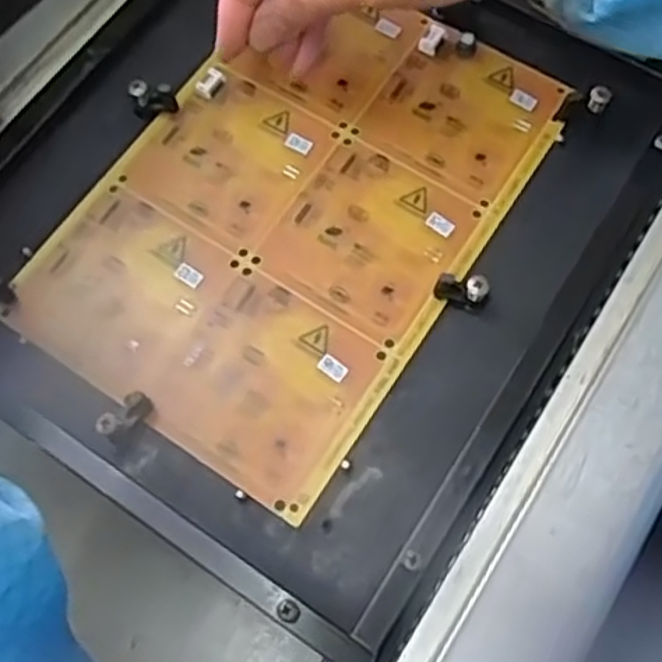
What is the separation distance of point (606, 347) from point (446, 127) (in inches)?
4.35

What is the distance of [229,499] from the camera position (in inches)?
11.66

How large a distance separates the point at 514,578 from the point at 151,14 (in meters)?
0.272

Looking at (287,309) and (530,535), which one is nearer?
(530,535)

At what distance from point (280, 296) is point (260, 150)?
6.7cm

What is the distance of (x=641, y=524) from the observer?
0.285 meters

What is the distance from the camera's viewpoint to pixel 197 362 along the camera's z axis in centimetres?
31.2

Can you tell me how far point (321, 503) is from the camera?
0.973 ft

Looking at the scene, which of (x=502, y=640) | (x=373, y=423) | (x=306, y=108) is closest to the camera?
(x=502, y=640)

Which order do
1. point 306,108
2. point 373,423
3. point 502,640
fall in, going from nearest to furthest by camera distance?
point 502,640 < point 373,423 < point 306,108

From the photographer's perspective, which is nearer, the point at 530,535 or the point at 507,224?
the point at 530,535

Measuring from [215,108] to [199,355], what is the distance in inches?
4.36

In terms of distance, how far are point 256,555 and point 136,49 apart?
0.713 feet

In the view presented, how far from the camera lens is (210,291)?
322 mm

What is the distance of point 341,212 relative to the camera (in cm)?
33.4

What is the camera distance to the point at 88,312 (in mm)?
319

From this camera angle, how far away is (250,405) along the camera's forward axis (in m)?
0.307

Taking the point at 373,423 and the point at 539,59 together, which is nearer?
the point at 373,423

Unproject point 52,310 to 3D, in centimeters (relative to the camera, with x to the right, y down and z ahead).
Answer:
(-10.6, -0.8, 31.9)

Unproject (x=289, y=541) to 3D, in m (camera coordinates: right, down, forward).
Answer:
(-0.014, 0.071, 0.292)

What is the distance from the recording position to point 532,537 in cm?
28.4

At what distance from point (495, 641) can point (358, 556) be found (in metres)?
0.050

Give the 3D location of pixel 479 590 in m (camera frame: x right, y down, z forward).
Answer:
(0.048, 0.083, 0.281)
